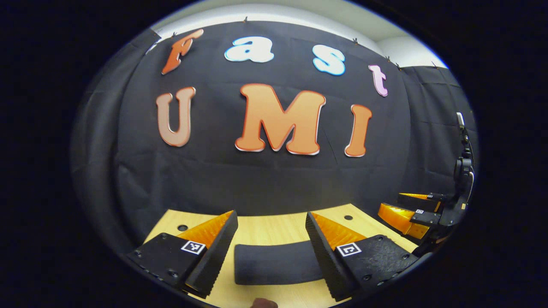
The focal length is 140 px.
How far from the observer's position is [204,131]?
480 mm

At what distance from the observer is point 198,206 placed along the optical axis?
0.56 meters

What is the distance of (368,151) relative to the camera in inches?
20.64

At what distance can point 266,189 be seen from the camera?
1.883 feet

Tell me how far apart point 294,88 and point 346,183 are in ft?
1.78

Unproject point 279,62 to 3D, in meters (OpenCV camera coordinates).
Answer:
(0.022, -0.407, 0.403)

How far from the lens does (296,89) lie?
448mm

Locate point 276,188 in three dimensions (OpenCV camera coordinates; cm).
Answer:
(1.4, 15.4, 57.8)

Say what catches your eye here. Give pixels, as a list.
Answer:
- jeans (276, 268)
- worktop (274, 224)

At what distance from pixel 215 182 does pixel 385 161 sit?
32.70 inches

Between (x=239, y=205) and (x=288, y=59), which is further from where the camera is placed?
(x=239, y=205)

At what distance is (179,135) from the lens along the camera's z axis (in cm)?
46.5

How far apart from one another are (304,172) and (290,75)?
17.73 inches

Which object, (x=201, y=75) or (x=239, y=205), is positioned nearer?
(x=201, y=75)

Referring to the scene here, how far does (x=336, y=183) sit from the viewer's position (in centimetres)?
59.6

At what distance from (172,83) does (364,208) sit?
1.31m

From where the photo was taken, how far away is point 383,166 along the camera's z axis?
1.792ft
